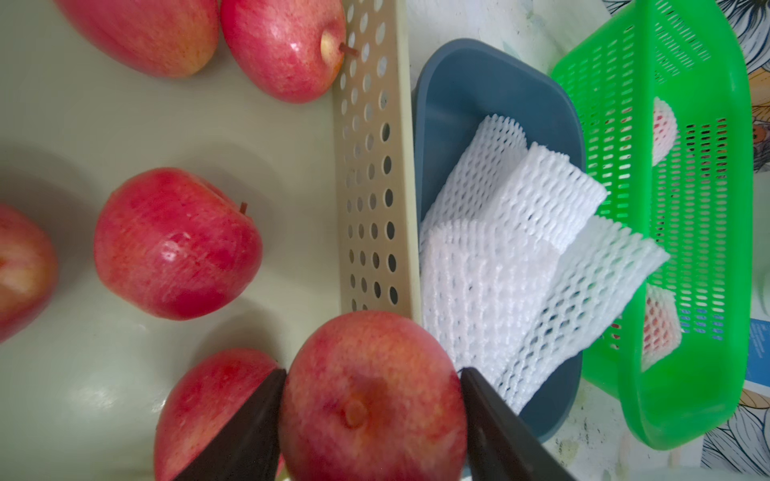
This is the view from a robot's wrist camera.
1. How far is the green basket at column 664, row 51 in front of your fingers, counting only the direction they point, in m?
0.291
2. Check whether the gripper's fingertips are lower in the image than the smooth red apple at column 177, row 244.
yes
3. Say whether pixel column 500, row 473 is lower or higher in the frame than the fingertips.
lower
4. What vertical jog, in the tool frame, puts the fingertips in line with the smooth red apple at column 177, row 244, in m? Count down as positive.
-0.038
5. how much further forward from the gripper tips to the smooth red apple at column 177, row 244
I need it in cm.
2.8
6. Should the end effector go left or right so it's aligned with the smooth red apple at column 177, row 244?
left
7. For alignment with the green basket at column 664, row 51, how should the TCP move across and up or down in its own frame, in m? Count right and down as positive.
(0.321, -0.122)
